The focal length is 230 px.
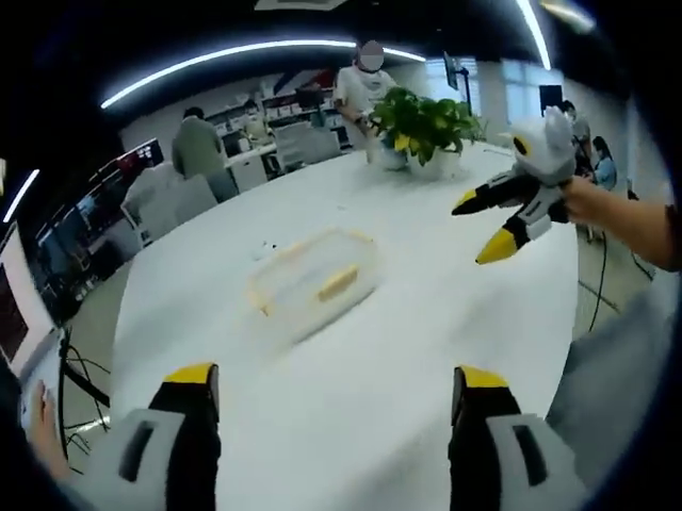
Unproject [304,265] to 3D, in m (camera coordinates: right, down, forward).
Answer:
(-0.065, 0.003, 0.429)

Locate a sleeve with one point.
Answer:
(674,230)

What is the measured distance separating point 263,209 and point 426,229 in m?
0.540

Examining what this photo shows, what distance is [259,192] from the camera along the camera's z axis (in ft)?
3.071

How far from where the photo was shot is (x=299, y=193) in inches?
31.45

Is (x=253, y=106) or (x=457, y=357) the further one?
(x=253, y=106)

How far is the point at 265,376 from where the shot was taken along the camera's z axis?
0.261 metres

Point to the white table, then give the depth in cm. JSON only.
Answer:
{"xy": [426, 351], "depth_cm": 25.3}

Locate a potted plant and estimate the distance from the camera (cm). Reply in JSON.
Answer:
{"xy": [426, 128], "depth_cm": 57.0}

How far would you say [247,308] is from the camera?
369 mm

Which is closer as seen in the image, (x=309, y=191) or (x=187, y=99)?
(x=309, y=191)

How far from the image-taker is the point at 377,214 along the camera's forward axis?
21.97 inches

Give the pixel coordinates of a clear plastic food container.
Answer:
[314, 282]

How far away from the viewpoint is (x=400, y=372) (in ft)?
0.790

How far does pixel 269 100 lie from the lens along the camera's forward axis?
4197 mm

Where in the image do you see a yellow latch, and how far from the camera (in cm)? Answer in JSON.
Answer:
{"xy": [339, 282], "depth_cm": 30.4}

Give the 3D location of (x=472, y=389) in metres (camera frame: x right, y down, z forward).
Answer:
(0.061, 0.057, 0.077)

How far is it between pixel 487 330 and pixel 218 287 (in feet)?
1.624

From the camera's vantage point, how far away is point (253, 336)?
0.317 metres

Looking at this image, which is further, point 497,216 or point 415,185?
point 415,185

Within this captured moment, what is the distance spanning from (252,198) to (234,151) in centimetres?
441.5

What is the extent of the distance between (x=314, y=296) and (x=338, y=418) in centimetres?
16.0
